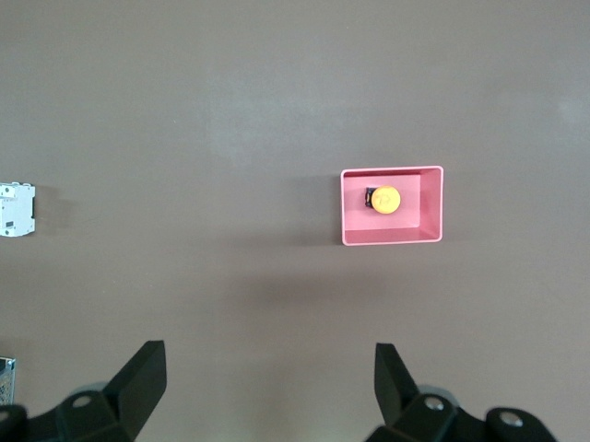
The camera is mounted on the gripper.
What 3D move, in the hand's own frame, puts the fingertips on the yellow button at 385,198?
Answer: right: 13.6 cm, then up: 5.4 cm, then forward: 33.4 cm
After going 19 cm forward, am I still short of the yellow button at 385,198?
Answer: yes
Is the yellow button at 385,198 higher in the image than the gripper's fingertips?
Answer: yes
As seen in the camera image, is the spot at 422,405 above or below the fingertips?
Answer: below
